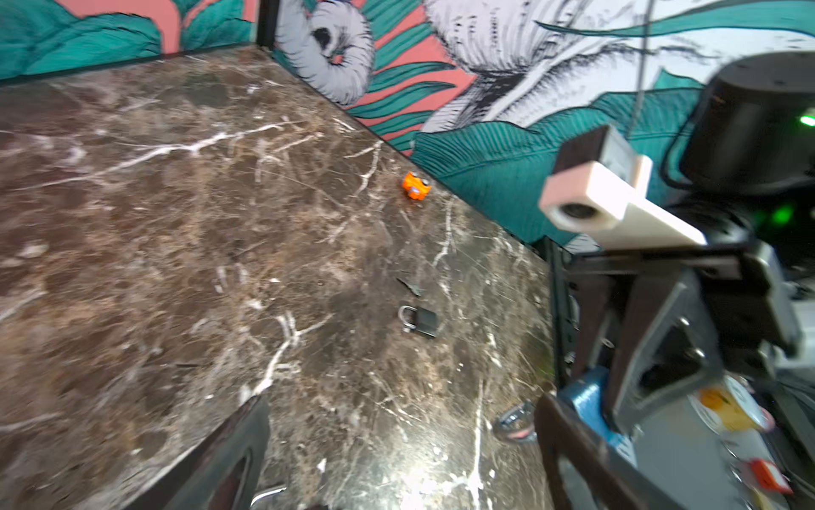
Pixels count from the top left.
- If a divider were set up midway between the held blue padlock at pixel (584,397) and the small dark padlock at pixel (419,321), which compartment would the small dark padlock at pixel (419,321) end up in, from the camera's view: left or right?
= left
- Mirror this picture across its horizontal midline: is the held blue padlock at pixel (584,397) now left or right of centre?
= right
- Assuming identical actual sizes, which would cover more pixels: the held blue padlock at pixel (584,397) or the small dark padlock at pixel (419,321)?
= the held blue padlock
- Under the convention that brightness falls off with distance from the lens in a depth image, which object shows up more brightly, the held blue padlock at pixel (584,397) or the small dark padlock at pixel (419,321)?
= the held blue padlock
